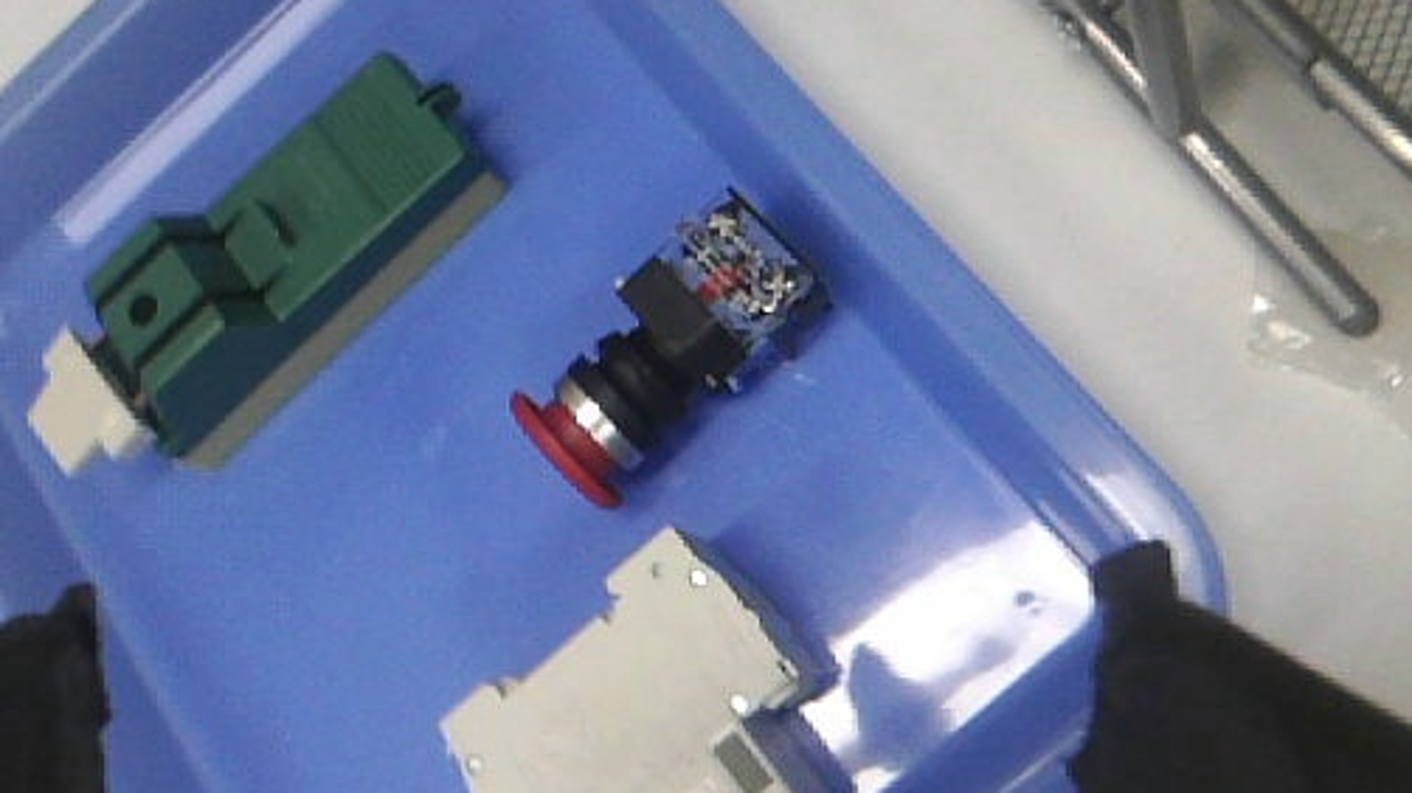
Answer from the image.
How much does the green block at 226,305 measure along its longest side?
about 11.6 centimeters

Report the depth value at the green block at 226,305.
about 35.0 centimeters

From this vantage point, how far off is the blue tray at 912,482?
about 32.4 centimeters

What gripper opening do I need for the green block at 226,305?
about 5.0 centimeters

